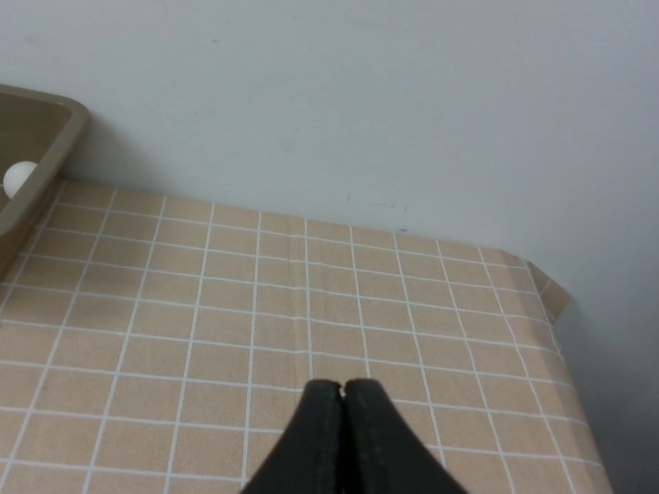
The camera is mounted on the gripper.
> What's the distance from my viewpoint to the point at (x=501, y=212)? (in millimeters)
673
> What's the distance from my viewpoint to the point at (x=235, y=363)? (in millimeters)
489
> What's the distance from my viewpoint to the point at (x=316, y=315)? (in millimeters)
551
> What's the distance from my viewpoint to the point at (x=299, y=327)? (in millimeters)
536
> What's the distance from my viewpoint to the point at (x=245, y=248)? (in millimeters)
605
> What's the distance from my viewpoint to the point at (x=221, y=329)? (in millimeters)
514
